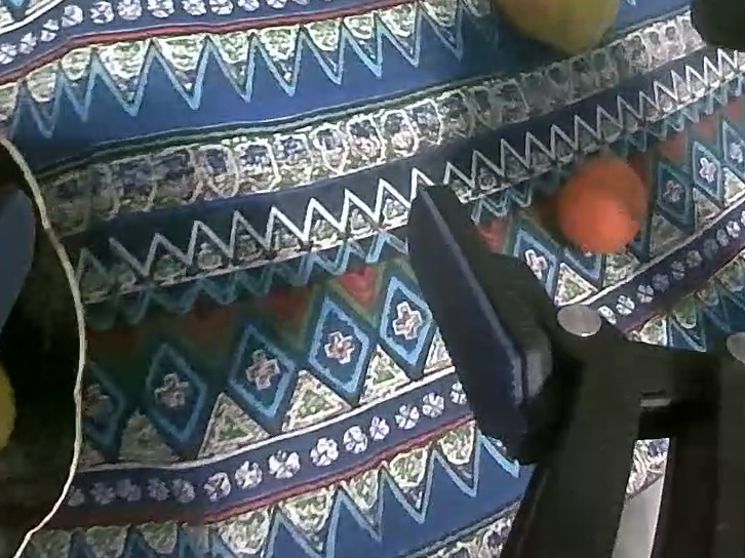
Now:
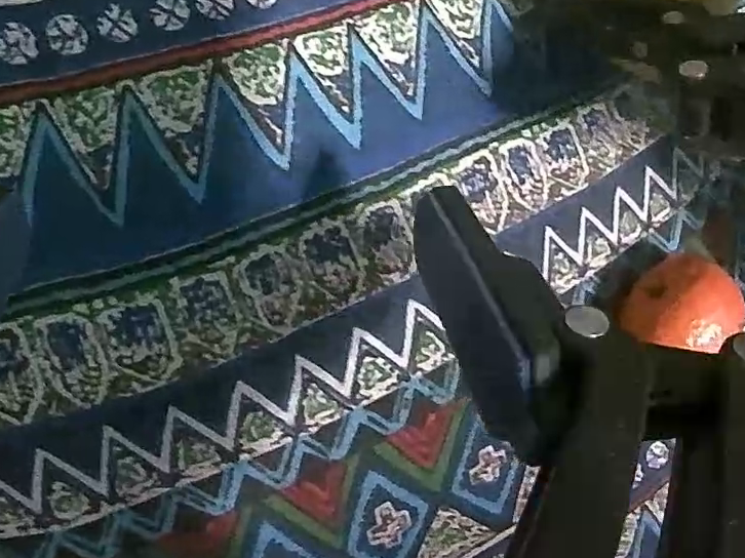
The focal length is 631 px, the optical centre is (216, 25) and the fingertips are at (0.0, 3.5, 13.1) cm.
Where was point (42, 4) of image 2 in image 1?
out of view
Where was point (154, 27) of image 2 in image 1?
[267, 5]
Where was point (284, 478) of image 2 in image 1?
[339, 268]
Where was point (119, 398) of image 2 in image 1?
[244, 195]
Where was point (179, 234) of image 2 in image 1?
[280, 111]
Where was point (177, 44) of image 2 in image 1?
[280, 14]
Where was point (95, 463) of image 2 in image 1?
[227, 235]
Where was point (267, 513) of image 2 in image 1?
[328, 291]
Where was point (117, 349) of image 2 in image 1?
[245, 166]
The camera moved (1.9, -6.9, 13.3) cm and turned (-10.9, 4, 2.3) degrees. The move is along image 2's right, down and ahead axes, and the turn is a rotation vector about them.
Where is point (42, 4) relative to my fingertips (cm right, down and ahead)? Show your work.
In image 1: out of view, so can't triangulate
Depth ≈ 16.3 cm
Right of the camera = (x - centre x) × depth / focal length = (42 - 216) × 16.3 / 631 = -4.5 cm
Down from the camera = (y - centre y) × depth / focal length = (4 - 25) × 16.3 / 631 = -0.5 cm
From the fingertips = (right, down, depth) - fingertips = (-4.5, -0.5, 16.3) - (0.0, 3.5, 13.1) = (-4.5, -4.0, 3.2) cm
If I closed now, would that point be between the fingertips? no
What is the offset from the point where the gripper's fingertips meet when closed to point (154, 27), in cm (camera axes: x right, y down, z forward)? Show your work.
In image 1: (267, 5)
Lens distortion: small
Without the rotation = (267, 5) rotated by (10.9, -4, -2.3) degrees = (220, -118)
Shift in y = -118 - 27 = -145 px
Pixels from centre = -118 - 25 = -143 px
Depth = (focal length × move down - pixels from centre × move ahead) / shift = (631 × (-6.9) - (-143) × 13.3) / (-145) = (-4353.9 - (-1901.9)) / (-145) = -2452 / (-145) = 16.9 cm
Right of the camera = (x - centre x) × depth / focal length = (154 - 216) × 16.9 / 631 = -1.7 cm
Down from the camera = (y - centre y) × depth / focal length = (27 - 25) × 16.9 / 631 = 0.1 cm
From the fingertips = (right, down, depth) - fingertips = (-1.7, 0.1, 16.9) - (0.0, 3.5, 13.1) = (-1.7, -3.4, 3.8) cm
If I closed now, would that point be between the fingertips? no
